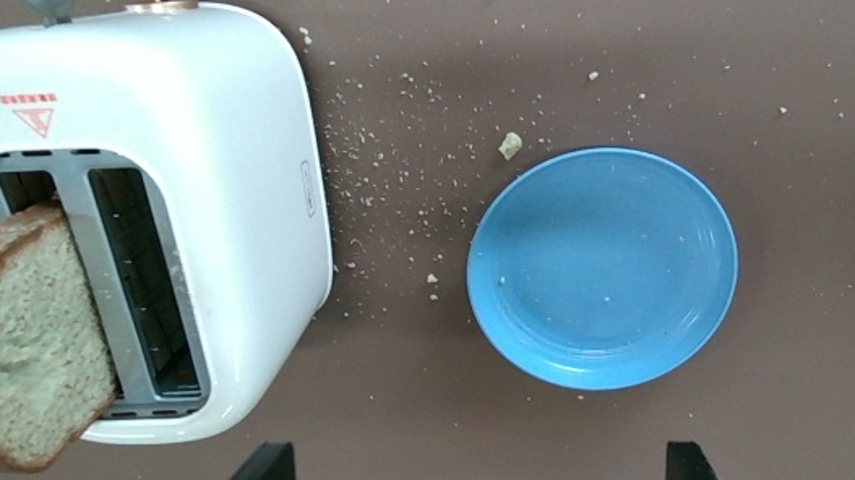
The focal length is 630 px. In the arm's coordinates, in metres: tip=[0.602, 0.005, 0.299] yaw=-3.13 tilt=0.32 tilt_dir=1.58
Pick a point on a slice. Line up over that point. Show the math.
Slice: pixel (46, 341)
Where the gripper would land: (507, 137)
Error right in the picture ≈ -0.210 m
Error up in the picture ≈ -0.041 m
Picture right, in the arm's axes = (cos(yaw), sin(yaw)) = (cos(-3.13), sin(-3.13)) = (-1.000, -0.012)
Picture up, in the arm's axes = (-sin(yaw), cos(yaw)) = (0.012, -1.000)
Move = error right × picture right + error up × picture up = -0.210 × (-1.000, -0.012) + (-0.041) × (0.012, -1.000) = (0.210, 0.044) m
New position = tip + move = (0.602, 0.005) + (0.210, 0.044) = (0.812, 0.049) m
Length of the move = √(0.210² + 0.044²) = 0.215 m
Lined up before moving (within 0.02 m)? 0.215 ≥ 0.02, so no
